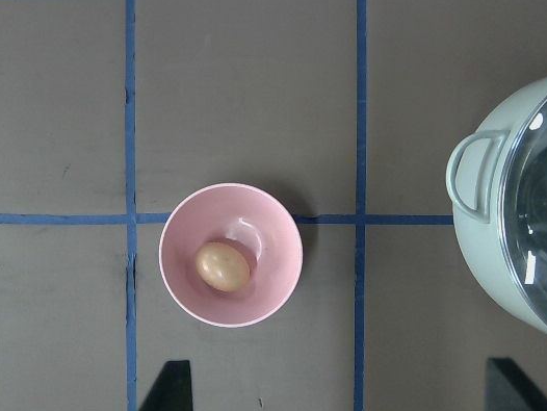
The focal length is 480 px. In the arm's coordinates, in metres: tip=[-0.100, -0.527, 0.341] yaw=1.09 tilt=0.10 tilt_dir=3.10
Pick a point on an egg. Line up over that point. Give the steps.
Egg: pixel (224, 264)
Where the gripper would land: (325, 248)
Offset right in the image ~ -0.098 m
Offset up in the image ~ -0.011 m
Image right, in the arm's axes = (cos(yaw), sin(yaw)) = (cos(1.09), sin(1.09)) = (0.462, 0.887)
Image up, in the arm's axes = (-sin(yaw), cos(yaw)) = (-0.887, 0.462)
Move = offset right * image right + offset up * image up = -0.098 * (0.462, 0.887) + (-0.011) * (-0.887, 0.462) = (-0.036, -0.092) m
Target = tip + move = (-0.100, -0.527) + (-0.036, -0.092) = (-0.136, -0.619) m
Length of the move = sqrt((-0.036)**2 + (-0.092)**2) = 0.099 m
Lined up before moving (within 0.02 m)? 0.099 >= 0.02, so no
